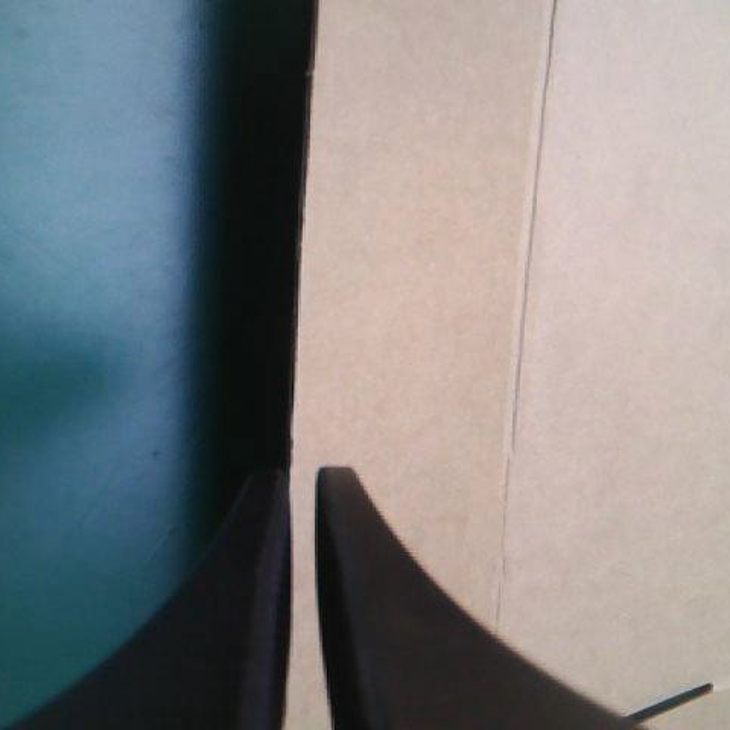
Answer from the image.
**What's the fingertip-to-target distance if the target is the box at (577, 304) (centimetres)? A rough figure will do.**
The fingertips are 15 centimetres from the box at (577, 304).

